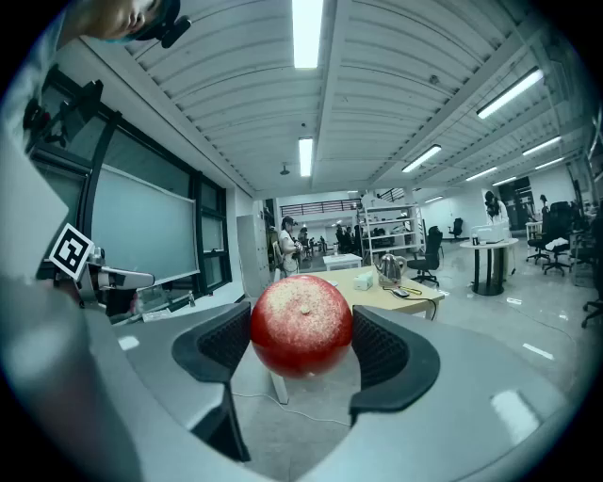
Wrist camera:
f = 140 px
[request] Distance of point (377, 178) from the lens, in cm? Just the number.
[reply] 364.7
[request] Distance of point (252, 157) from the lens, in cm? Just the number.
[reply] 246.6
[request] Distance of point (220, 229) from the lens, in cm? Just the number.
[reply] 289.9
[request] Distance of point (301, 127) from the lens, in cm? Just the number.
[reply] 186.5
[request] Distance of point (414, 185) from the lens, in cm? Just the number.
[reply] 405.3
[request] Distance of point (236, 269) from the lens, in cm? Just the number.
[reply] 293.6
